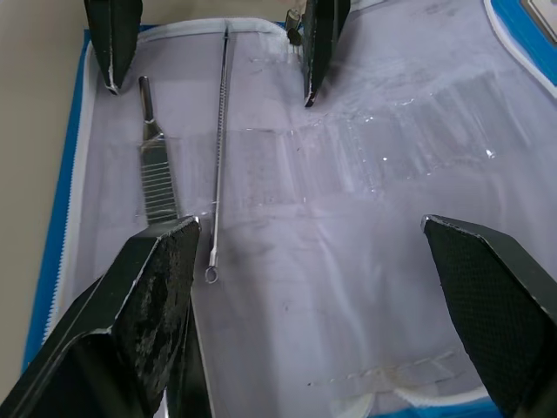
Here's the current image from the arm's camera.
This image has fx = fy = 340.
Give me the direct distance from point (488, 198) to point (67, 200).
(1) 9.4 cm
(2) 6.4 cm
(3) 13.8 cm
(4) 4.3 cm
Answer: (3) 13.8 cm
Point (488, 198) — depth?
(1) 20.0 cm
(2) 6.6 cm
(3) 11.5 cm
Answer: (3) 11.5 cm
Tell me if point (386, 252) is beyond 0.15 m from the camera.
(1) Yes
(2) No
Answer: (2) No
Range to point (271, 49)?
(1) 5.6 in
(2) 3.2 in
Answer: (1) 5.6 in
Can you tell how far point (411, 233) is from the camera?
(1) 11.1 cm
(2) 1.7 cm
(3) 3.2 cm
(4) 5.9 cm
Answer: (1) 11.1 cm
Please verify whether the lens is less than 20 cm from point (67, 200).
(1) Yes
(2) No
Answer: (1) Yes
